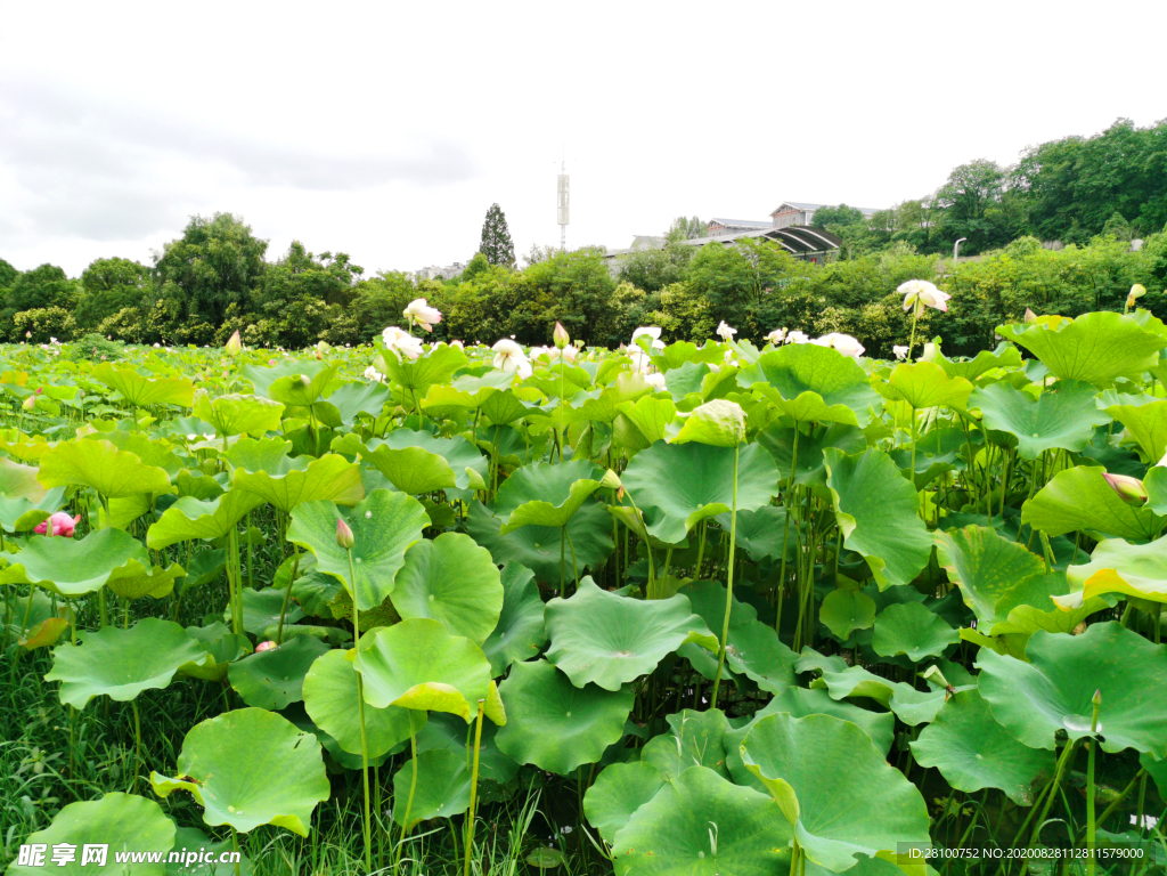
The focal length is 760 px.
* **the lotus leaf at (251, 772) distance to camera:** 1.86 metres.
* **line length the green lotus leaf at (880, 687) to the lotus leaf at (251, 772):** 1.55 metres.
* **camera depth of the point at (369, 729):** 1.88 metres.
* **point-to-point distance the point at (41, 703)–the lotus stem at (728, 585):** 1.85 metres.
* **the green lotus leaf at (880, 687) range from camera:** 1.86 metres.
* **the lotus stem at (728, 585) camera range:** 1.89 metres.
